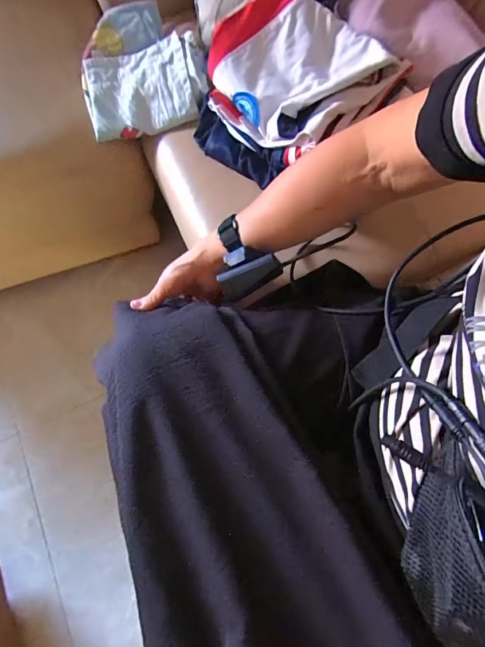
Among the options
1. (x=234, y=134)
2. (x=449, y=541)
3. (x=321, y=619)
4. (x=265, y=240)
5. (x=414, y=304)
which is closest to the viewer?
(x=449, y=541)

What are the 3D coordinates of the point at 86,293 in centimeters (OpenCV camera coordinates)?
(-39.0, -7.6, 88.5)

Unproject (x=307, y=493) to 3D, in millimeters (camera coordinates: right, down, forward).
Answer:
(59, 155, 319)

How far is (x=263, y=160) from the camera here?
1.548 ft

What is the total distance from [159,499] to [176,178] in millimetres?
469

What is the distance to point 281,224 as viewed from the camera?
0.37 metres

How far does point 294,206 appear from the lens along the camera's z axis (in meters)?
0.35

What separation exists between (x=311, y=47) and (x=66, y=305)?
746 millimetres

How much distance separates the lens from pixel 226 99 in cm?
44.4

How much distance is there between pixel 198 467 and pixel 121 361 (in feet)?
0.43

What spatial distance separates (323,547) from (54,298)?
32.41 inches

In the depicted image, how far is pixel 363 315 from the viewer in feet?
1.22

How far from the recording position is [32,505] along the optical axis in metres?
0.75

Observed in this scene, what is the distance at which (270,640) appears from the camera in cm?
27.5

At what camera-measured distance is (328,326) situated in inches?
14.74

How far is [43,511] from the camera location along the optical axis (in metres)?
0.75

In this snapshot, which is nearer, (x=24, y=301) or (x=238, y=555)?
(x=238, y=555)

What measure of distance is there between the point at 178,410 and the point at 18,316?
72.2 cm

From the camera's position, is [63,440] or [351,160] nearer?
[351,160]

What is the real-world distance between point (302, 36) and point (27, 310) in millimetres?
808

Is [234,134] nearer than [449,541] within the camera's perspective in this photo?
No

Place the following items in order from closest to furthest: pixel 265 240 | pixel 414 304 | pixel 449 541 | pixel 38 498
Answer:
1. pixel 449 541
2. pixel 414 304
3. pixel 265 240
4. pixel 38 498

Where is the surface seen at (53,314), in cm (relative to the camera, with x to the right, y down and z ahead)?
(-46.5, -2.1, 86.9)
